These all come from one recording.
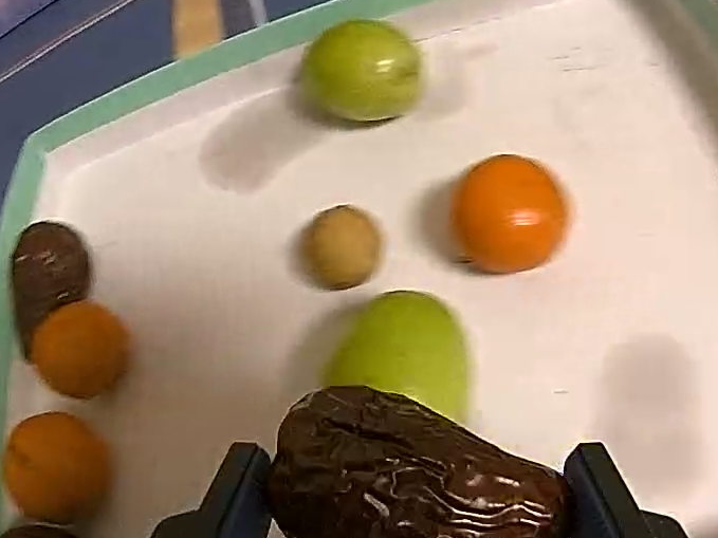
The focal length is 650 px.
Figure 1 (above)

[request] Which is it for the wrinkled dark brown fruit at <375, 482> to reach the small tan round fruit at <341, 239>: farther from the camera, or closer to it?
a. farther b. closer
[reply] a. farther
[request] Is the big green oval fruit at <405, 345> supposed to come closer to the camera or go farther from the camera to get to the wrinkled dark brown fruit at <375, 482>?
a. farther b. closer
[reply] b. closer
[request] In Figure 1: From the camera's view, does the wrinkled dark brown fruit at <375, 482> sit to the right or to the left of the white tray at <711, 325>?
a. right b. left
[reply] b. left
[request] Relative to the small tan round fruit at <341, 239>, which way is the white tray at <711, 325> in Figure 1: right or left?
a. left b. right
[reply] b. right
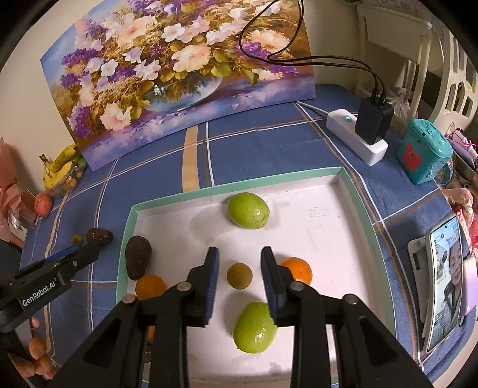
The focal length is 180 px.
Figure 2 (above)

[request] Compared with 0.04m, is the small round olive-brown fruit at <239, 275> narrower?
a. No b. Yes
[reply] b. Yes
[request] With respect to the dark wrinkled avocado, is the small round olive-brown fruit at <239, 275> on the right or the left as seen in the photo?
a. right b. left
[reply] a. right
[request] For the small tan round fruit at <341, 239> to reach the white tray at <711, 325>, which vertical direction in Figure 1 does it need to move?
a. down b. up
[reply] a. down
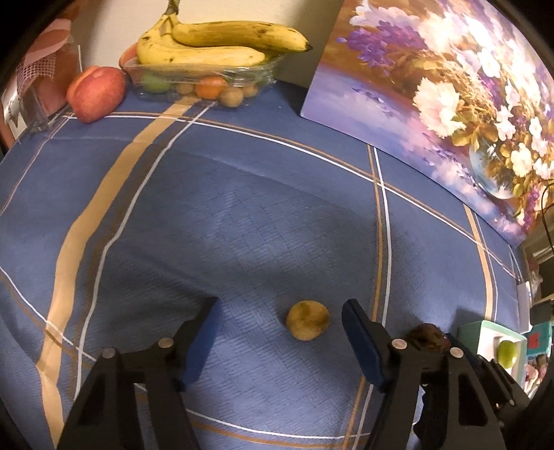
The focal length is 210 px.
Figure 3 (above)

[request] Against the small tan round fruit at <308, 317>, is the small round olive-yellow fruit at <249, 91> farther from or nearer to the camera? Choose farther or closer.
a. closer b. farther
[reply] b. farther
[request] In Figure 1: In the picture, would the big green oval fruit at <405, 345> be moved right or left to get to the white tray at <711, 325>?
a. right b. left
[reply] a. right
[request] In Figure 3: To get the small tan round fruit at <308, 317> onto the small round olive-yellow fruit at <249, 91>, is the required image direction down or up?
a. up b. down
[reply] a. up
